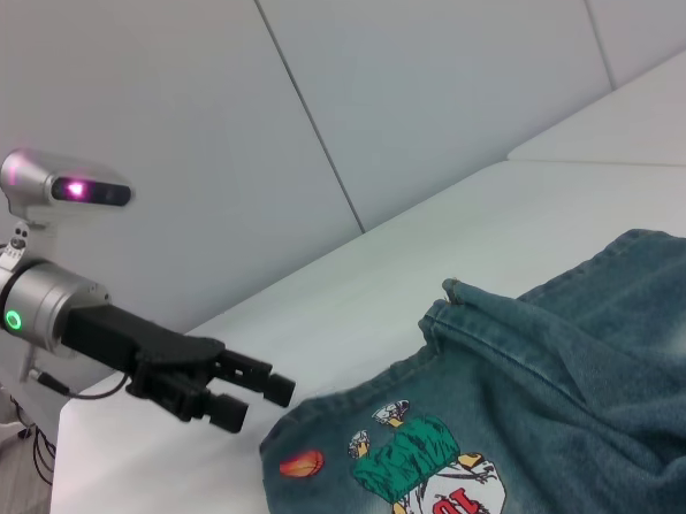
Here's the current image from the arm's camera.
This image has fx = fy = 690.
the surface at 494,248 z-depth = 0.64 metres.
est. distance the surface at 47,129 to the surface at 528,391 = 0.58 metres.
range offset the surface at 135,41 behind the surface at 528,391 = 0.36 metres.
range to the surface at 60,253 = 0.77 metres.
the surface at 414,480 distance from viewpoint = 0.38 metres.
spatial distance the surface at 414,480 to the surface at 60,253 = 0.53 metres.
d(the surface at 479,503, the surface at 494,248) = 0.33 metres.
